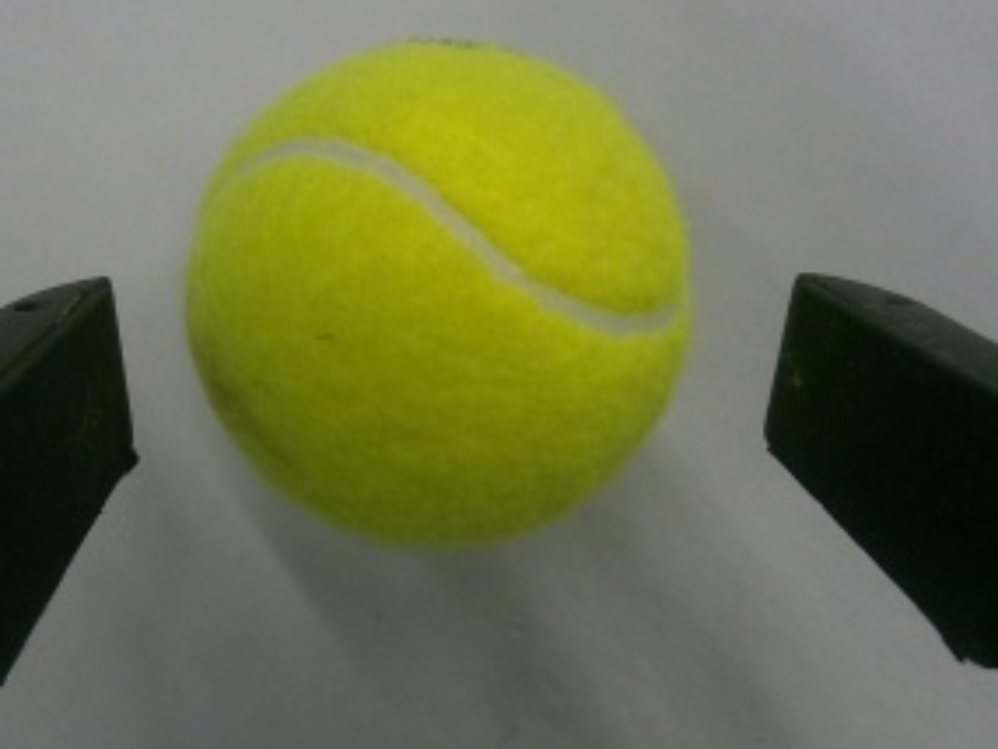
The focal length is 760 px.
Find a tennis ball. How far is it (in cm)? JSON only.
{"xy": [439, 288], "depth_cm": 7.5}
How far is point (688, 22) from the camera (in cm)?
15.0
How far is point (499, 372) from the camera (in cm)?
7.6
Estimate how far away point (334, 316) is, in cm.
7.7
